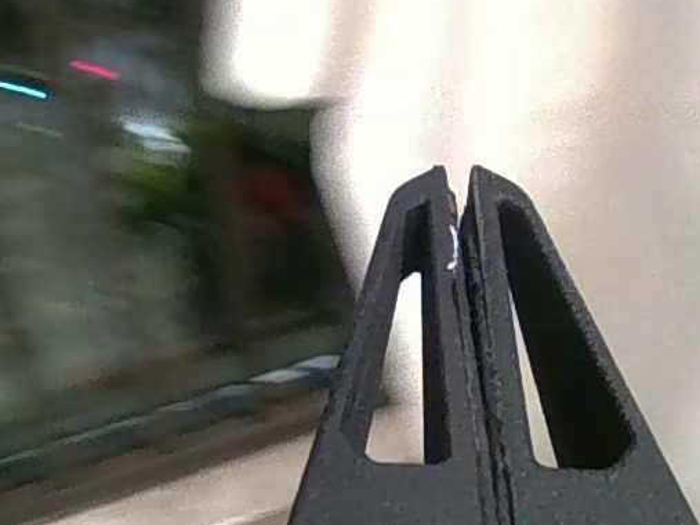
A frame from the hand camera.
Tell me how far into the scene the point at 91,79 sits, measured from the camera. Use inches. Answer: 35.4
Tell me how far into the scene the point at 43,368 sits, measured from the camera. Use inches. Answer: 43.5
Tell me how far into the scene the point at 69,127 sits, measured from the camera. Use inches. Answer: 36.3
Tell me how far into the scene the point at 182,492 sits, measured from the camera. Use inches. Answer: 46.4
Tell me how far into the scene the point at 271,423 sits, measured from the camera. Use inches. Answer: 48.3
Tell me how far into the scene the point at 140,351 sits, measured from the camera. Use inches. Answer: 45.2
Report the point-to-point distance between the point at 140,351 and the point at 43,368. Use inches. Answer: 4.6
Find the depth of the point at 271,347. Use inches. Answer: 48.2
